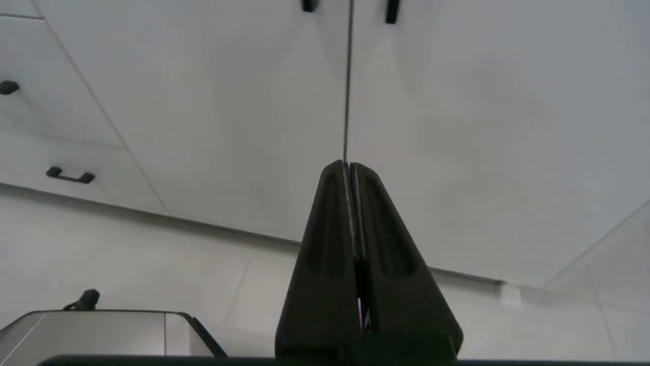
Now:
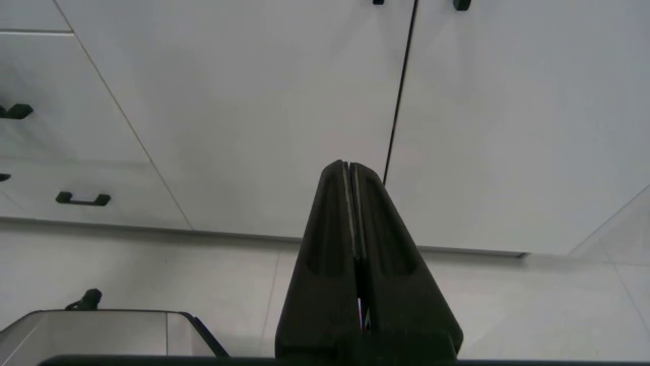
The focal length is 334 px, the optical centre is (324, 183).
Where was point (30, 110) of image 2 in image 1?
[17, 87]
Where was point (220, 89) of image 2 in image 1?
[178, 84]
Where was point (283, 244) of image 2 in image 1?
[256, 240]
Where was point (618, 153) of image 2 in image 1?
[583, 186]
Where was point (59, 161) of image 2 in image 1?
[46, 137]
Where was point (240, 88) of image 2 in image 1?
[195, 85]
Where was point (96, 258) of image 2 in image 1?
[85, 232]
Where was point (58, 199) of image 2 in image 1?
[48, 173]
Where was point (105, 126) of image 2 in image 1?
[81, 109]
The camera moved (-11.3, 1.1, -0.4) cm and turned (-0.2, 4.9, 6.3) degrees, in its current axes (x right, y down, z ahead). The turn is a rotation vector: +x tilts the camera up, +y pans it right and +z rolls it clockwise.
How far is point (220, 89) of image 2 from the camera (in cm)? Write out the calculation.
Same point in image 1: (178, 84)
Lens distortion: small
Corrected for the turn = (178, 84) rotated by (0.2, -4.9, -6.3) degrees = (132, 97)
Shift in x = 132 − 220 = -88 px
Pixels from centre = 132 − 324 = -192 px
Depth = (focal length × move right − pixels from centre × move ahead) / shift = (334 × (-11.3) − (-192) × (-0.4)) / (-88) = (-3774.2 − 76.8) / (-88) = -3851 / (-88) = 43.8 cm
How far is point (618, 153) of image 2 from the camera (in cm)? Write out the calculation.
Same point in image 1: (583, 186)
Lens distortion: small
Corrected for the turn = (583, 186) rotated by (0.2, -4.9, -6.3) degrees = (539, 159)
Shift in x = 539 − 618 = -79 px
Pixels from centre = 539 − 324 = 215 px
Depth = (focal length × move right − pixels from centre × move ahead) / shift = (334 × (-11.3) − 215 × (-0.4)) / (-79) = (-3774.2 − (-86)) / (-79) = -3688.2 / (-79) = 46.7 cm
